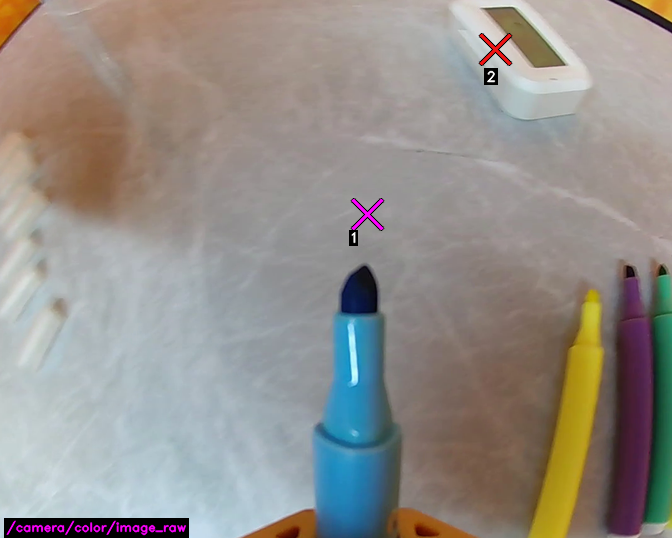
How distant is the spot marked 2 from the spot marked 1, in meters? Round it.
0.11 m
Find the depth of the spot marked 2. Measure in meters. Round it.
0.18 m
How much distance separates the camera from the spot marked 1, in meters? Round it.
0.18 m
